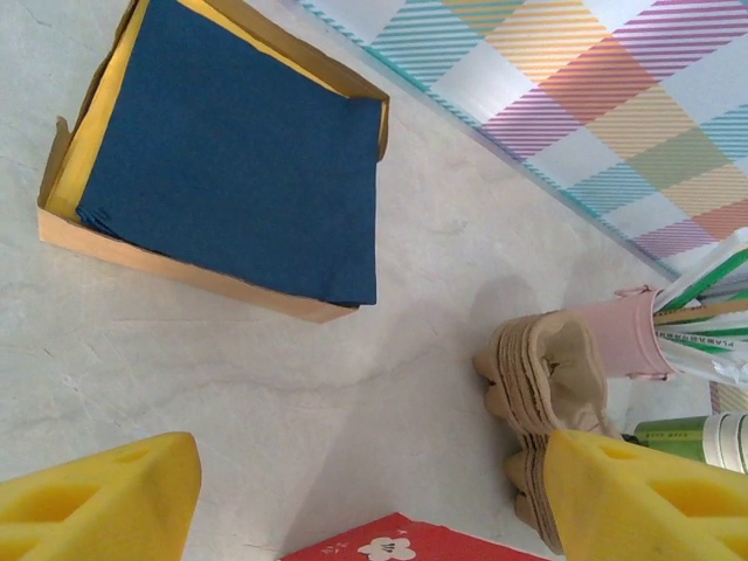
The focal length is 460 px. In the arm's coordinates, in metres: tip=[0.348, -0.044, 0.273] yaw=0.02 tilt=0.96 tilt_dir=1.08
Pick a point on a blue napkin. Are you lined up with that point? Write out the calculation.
Blue napkin: at (235, 168)
Where the gripper would land if lowered straight down: (141, 449)
Gap right in the picture ≈ 0.029 m
Gap up in the picture ≈ 0.193 m
Picture right, in the arm's axes = (cos(yaw), sin(yaw)) = (cos(0.02), sin(0.02)) = (1.000, 0.020)
Picture up, in the arm's axes = (-sin(yaw), cos(yaw)) = (-0.020, 1.000)
Move = gap right × picture right + gap up × picture up = 0.029 × (1.000, 0.020) + 0.193 × (-0.020, 1.000) = (0.025, 0.194) m
Goal = tip + move = (0.348, -0.044) + (0.025, 0.194) = (0.373, 0.150) m
Length of the move = √(0.025² + 0.194²) = 0.196 m
Lined up (within 0.02 m)? 0.196 ≥ 0.02, so no
